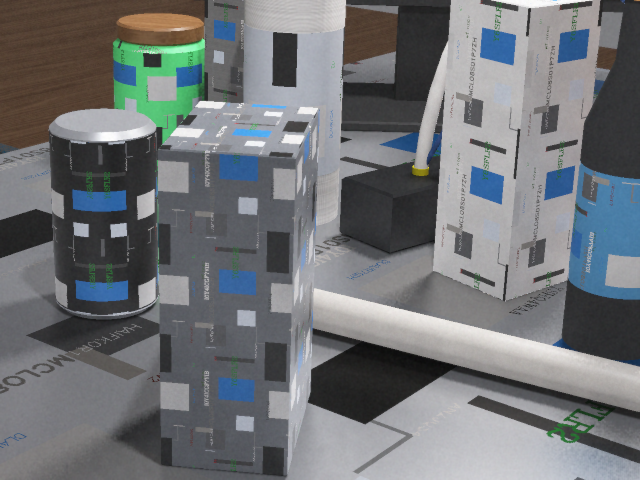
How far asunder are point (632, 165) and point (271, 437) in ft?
0.882

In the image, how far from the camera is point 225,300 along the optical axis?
611 millimetres

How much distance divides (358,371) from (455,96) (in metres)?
0.213

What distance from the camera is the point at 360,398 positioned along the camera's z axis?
0.722 meters

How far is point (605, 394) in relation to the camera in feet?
2.337

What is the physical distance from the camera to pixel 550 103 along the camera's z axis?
833mm

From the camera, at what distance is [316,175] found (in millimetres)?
677

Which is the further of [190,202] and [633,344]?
[633,344]

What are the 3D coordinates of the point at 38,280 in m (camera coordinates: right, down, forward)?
(-0.190, 0.027, 0.871)

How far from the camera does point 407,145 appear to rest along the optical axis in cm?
121.6

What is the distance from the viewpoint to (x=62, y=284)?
81.2cm

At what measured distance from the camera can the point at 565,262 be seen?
89.3cm

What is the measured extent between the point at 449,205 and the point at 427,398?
0.648ft

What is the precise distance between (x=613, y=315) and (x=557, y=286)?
0.121m

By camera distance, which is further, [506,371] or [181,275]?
[506,371]

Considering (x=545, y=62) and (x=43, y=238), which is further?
(x=43, y=238)

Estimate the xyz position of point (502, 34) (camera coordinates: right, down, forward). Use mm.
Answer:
(116, -130, 817)
